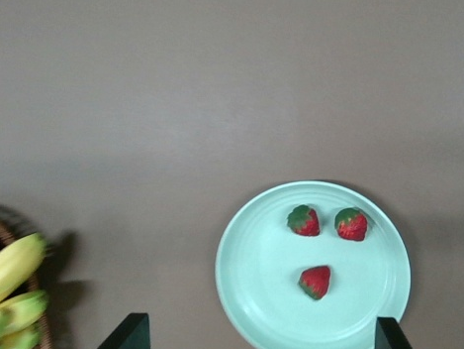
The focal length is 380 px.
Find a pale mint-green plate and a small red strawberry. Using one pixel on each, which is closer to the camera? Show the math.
Pale mint-green plate: at (300, 331), depth ≈ 42.5 cm
Small red strawberry: at (302, 218), depth ≈ 38.2 cm
Compare the depths: 38.2 < 42.5
Closer: small red strawberry
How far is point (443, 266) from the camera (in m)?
0.40
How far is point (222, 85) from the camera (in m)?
0.40
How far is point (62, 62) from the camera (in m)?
0.43
